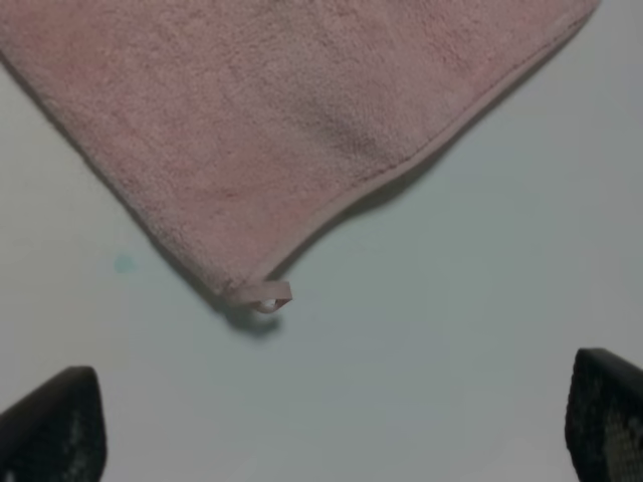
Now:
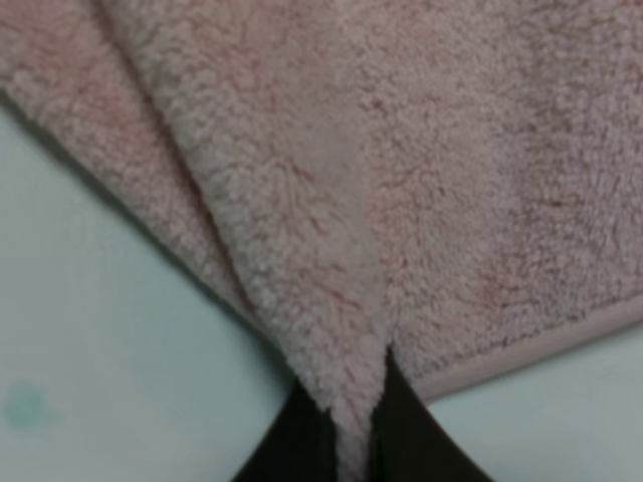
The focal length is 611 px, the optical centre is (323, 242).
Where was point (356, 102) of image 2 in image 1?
[246, 121]
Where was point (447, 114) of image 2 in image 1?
[283, 122]
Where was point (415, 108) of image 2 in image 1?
[270, 121]
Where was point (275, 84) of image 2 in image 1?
[215, 115]
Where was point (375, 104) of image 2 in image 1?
[254, 121]
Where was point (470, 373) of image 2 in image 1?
[307, 223]
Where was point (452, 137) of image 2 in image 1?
[286, 131]
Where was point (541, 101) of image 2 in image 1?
[317, 115]
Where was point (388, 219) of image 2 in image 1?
[265, 165]
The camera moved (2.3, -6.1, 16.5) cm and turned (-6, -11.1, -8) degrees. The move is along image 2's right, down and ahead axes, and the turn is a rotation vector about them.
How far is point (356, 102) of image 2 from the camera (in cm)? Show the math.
Same point in image 1: (246, 121)
Lens distortion: small
Without the rotation = (246, 121) rotated by (6, 11.1, 8) degrees = (387, 52)
Shift in y = 52 - 102 = -50 px
Pixels from centre = 52 - 242 = -190 px
Depth = (focal length * move down - pixels from centre * move ahead) / shift = (611 * (-6.1) - (-190) * 16.5) / (-50) = (-3727.1 - (-3135)) / (-50) = -592.1 / (-50) = 11.8 cm
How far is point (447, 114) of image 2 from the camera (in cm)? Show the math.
Same point in image 1: (283, 122)
Lens distortion: small
Without the rotation = (283, 122) rotated by (6, 11.1, 8) degrees = (425, 56)
Shift in y = 56 - 114 = -58 px
Pixels from centre = 56 - 242 = -186 px
Depth = (focal length * move down - pixels from centre * move ahead) / shift = (611 * (-6.1) - (-186) * 16.5) / (-58) = (-3727.1 - (-3069)) / (-58) = -658.1 / (-58) = 11.3 cm
